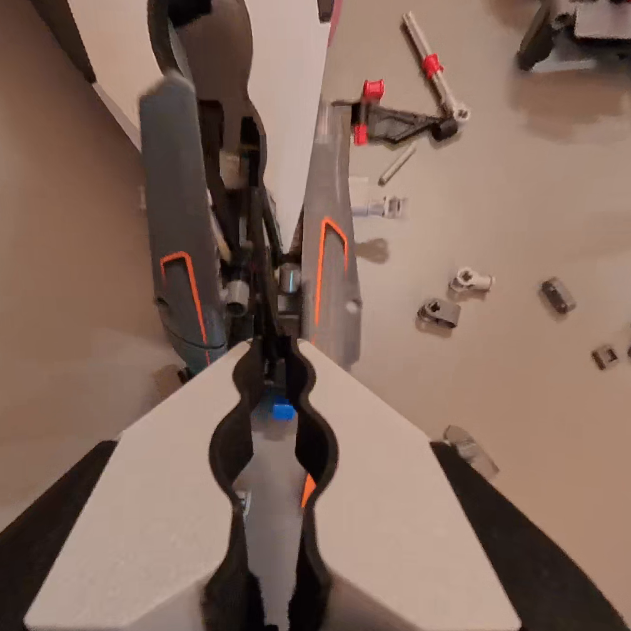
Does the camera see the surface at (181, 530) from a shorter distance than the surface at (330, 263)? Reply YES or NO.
YES.

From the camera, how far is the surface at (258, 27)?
0.144m.

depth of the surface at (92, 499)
0.075m.

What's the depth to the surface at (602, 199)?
0.240m.

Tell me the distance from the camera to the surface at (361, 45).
0.257m.

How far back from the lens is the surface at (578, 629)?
0.061m.

